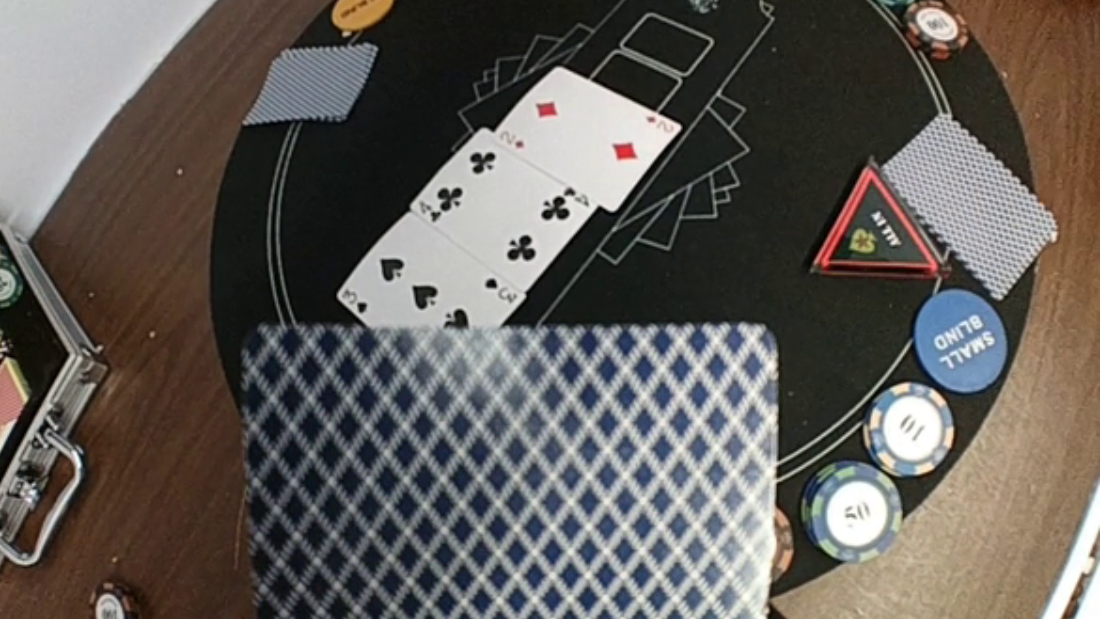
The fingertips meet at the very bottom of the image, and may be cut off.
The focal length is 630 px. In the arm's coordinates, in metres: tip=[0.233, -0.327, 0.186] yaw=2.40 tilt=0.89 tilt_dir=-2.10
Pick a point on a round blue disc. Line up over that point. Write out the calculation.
Round blue disc: pixel (959, 335)
Spot straight below the gripper: (521, 612)
Gap right in the image: about 0.162 m
Gap up in the image: about 0.090 m
Image right, in the arm's axes = (cos(yaw), sin(yaw)) = (cos(2.40), sin(2.40)) = (-0.737, 0.675)
Image up, in the arm's axes = (-sin(yaw), cos(yaw)) = (-0.675, -0.737)
Move = gap right * image right + gap up * image up = 0.162 * (-0.737, 0.675) + 0.090 * (-0.675, -0.737) = (-0.180, 0.043) m
New position = tip + move = (0.233, -0.327) + (-0.180, 0.043) = (0.053, -0.284) m
Distance to move = sqrt((-0.180)^2 + 0.043^2) = 0.185 m
Lined up already (within 0.02 m)? 0.185 >= 0.02, so no
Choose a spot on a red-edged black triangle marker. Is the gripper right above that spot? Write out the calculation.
Red-edged black triangle marker: pixel (877, 238)
Spot straight below the gripper: (521, 612)
Gap right in the image: about 0.131 m
Gap up in the image: about 0.143 m
Image right, in the arm's axes = (cos(yaw), sin(yaw)) = (cos(2.40), sin(2.40)) = (-0.737, 0.675)
Image up, in the arm's axes = (-sin(yaw), cos(yaw)) = (-0.675, -0.737)
Move = gap right * image right + gap up * image up = 0.131 * (-0.737, 0.675) + 0.143 * (-0.675, -0.737) = (-0.193, -0.017) m
New position = tip + move = (0.233, -0.327) + (-0.193, -0.017) = (0.040, -0.344) m
Distance to move = sqrt((-0.193)^2 + (-0.017)^2) = 0.194 m
Lined up (within 0.02 m)? 0.194 >= 0.02, so no
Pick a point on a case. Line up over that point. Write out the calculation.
Case: pixel (19, 480)
Spot straight below the gripper: (521, 612)
Gap right in the image: about -0.370 m
Gap up in the image: about 0.022 m
Image right, in the arm's axes = (cos(yaw), sin(yaw)) = (cos(2.40), sin(2.40)) = (-0.737, 0.675)
Image up, in the arm's axes = (-sin(yaw), cos(yaw)) = (-0.675, -0.737)
Move = gap right * image right + gap up * image up = -0.370 * (-0.737, 0.675) + 0.022 * (-0.675, -0.737) = (0.258, -0.266) m
New position = tip + move = (0.233, -0.327) + (0.258, -0.266) = (0.491, -0.593) m
Distance to move = sqrt(0.258^2 + (-0.266)^2) = 0.371 m
Lined up already (within 0.02 m)? 0.371 >= 0.02, so no
